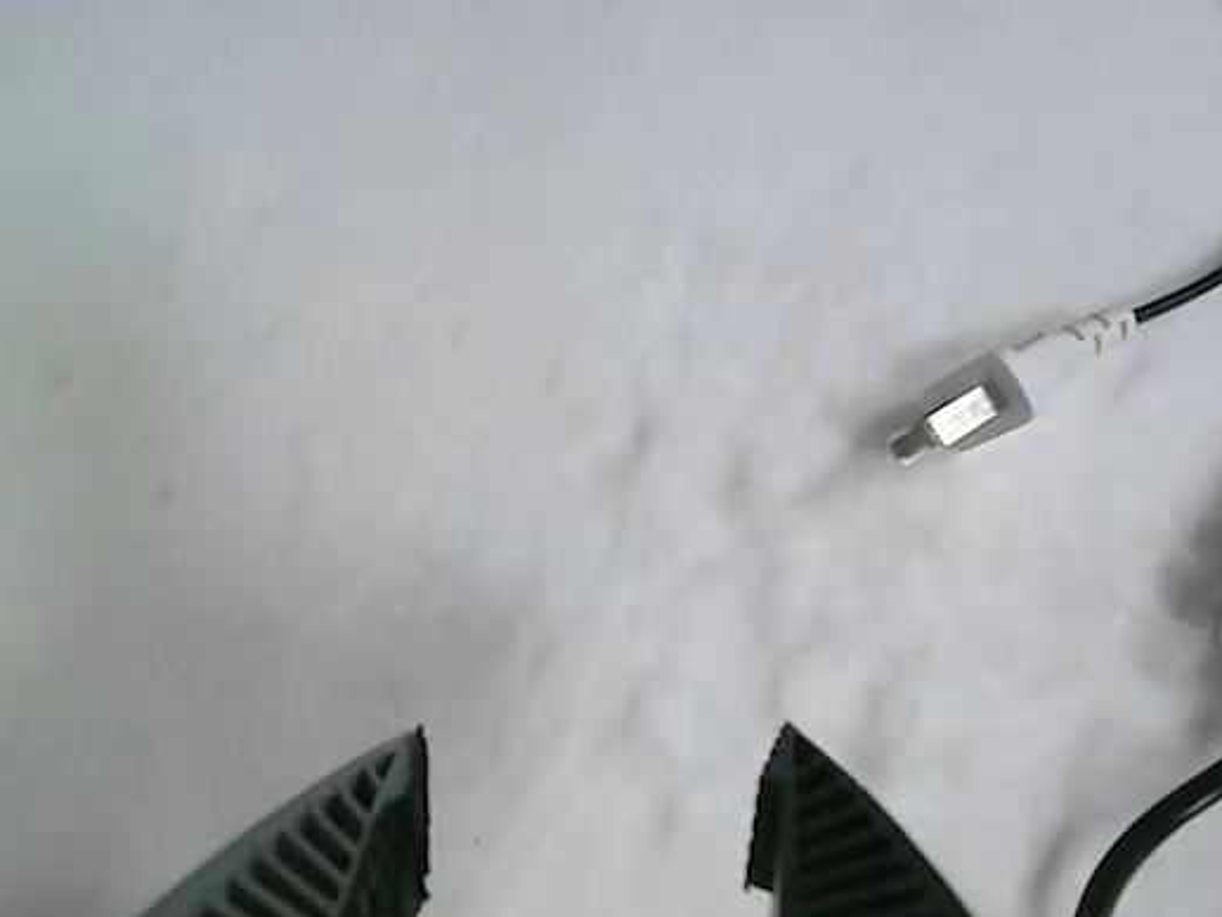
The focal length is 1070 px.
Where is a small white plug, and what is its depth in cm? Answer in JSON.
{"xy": [986, 400], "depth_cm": 16.5}
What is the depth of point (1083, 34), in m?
0.200
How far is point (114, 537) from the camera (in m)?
0.180
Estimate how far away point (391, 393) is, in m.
0.185
